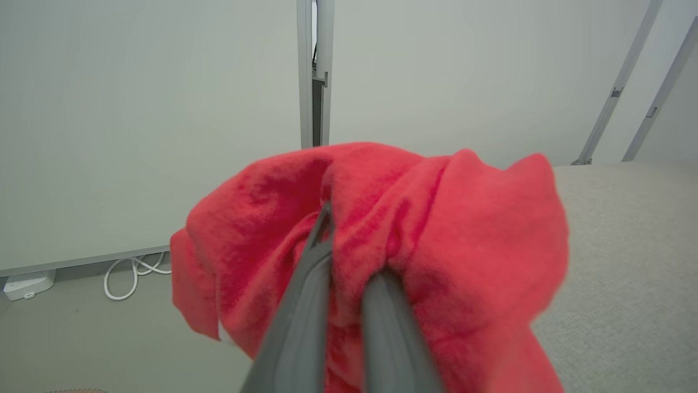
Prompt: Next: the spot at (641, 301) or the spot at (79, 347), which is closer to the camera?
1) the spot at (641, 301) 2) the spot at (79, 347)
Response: 1

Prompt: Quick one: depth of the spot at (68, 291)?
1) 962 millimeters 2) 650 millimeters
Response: 2

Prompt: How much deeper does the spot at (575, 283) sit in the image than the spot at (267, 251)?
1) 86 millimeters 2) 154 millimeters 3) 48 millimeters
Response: 2

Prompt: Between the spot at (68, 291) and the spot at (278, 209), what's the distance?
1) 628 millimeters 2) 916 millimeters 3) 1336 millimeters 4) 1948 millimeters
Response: 2

